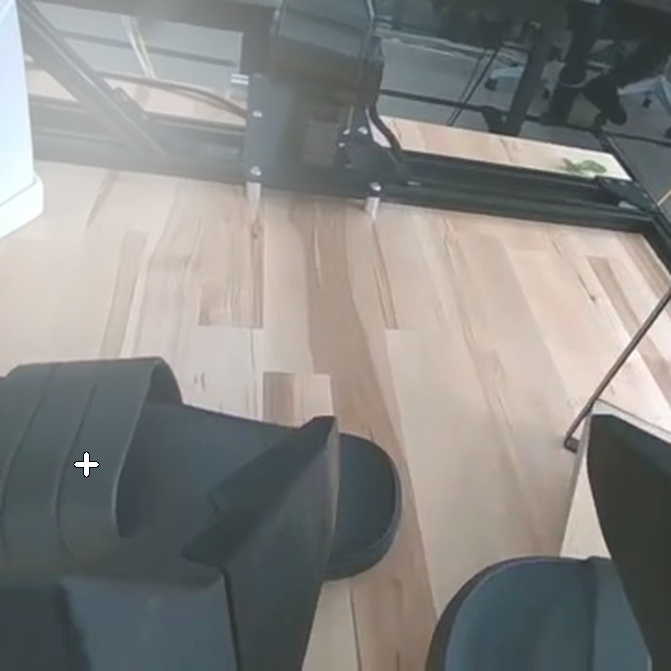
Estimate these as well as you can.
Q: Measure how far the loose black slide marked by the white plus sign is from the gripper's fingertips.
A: about 21.6 cm
